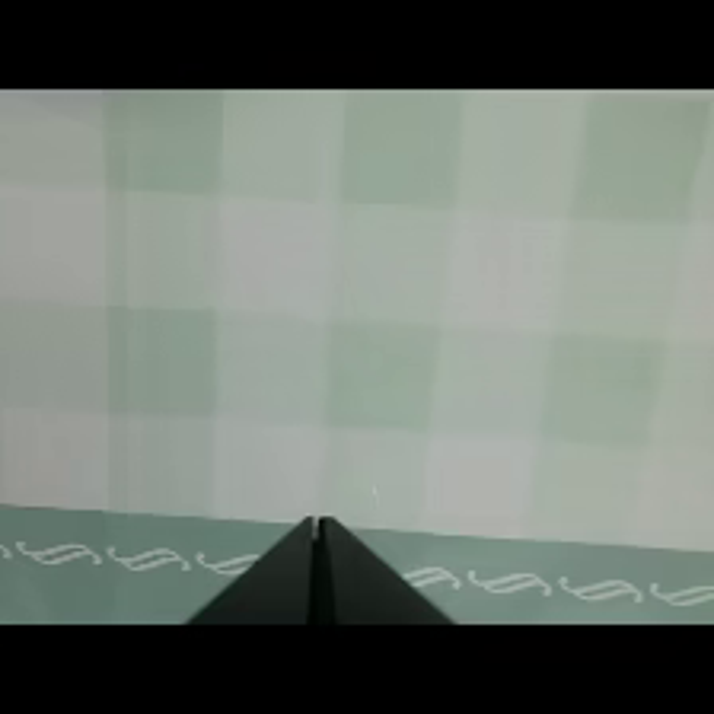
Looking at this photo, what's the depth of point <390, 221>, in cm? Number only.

26.7

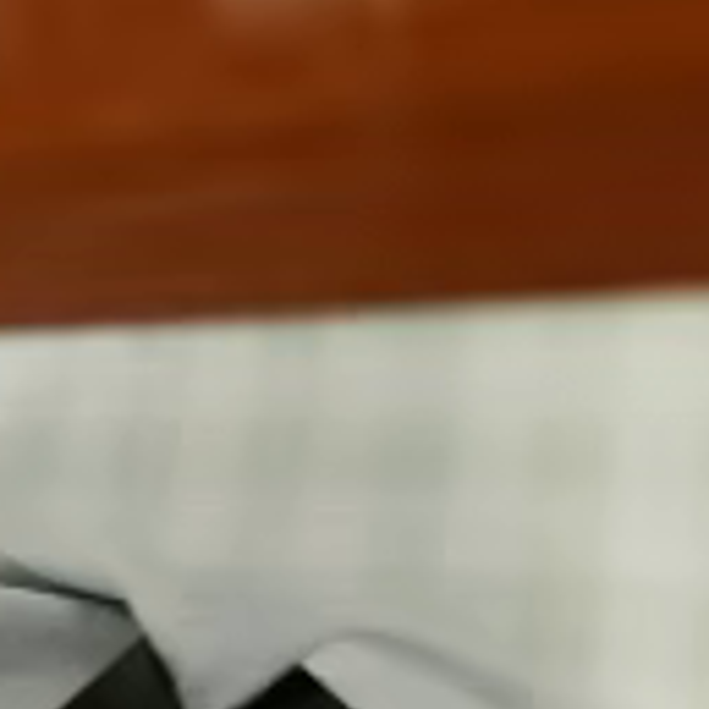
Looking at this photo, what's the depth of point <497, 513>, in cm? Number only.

62.8

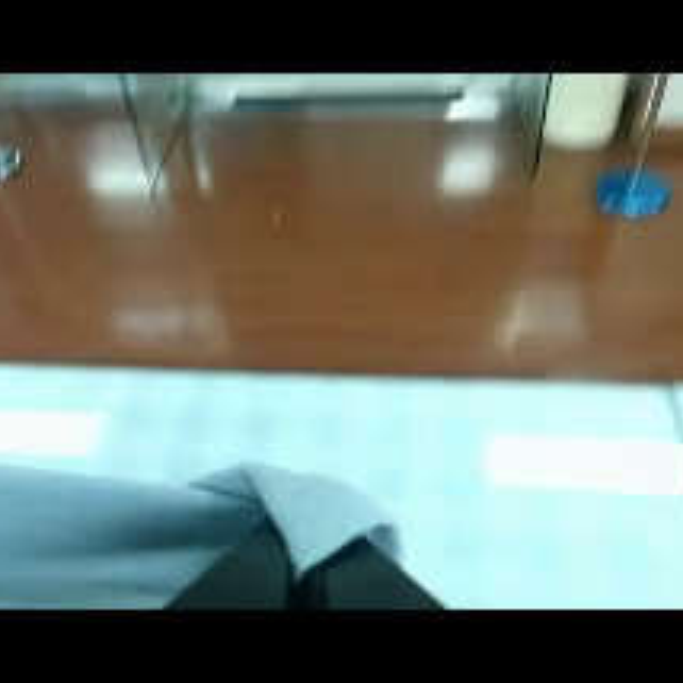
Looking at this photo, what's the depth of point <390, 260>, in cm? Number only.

107.3

